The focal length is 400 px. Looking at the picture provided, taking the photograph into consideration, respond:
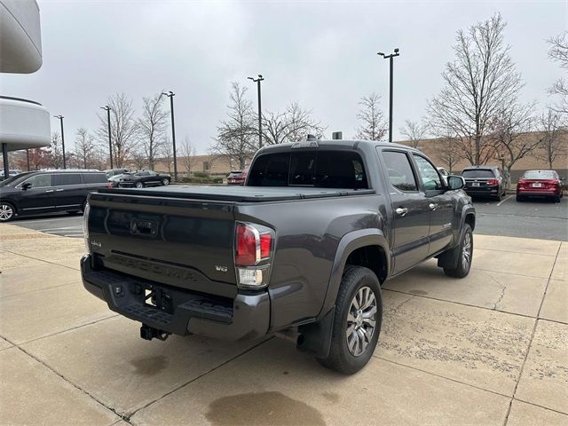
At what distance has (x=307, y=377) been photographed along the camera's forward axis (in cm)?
313

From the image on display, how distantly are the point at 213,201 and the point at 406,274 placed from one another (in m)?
4.49

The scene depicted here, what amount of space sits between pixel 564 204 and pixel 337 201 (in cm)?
1892

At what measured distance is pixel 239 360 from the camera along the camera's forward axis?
11.3 ft

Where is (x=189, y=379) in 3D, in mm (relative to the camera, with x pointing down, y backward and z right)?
(1294, -3125, -735)

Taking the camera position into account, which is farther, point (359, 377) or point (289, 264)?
point (359, 377)

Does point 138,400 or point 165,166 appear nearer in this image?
point 138,400

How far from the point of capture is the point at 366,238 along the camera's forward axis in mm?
3256

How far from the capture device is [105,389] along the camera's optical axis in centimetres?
298

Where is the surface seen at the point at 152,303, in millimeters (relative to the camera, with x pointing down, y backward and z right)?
(687, -3033, -995)

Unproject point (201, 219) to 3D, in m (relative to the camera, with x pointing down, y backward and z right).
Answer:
(0.04, -2.52, -0.52)

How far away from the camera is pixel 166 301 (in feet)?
9.28

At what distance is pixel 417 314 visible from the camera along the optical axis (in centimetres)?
449

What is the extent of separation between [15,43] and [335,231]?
8.13 m

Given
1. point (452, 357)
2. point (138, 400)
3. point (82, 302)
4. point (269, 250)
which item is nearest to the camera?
point (269, 250)

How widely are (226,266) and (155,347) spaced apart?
1795mm

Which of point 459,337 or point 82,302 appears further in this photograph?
point 82,302

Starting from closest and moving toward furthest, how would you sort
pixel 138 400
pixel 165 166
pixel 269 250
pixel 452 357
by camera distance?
pixel 269 250 → pixel 138 400 → pixel 452 357 → pixel 165 166

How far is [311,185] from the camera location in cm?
427

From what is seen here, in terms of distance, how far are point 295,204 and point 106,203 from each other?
5.02 ft

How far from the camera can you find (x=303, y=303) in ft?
8.66

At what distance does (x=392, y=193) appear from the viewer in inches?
155

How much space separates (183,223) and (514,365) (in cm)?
291
